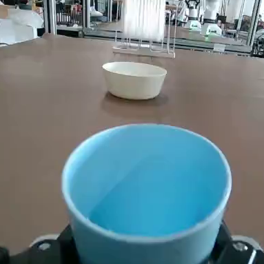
Query: the cup @ x=148, y=194 relative to the jaws, all three axes please
[centimeters] Number only. Positive means right and down and forward.
Result: [-0.2, -1.3, 0.1]
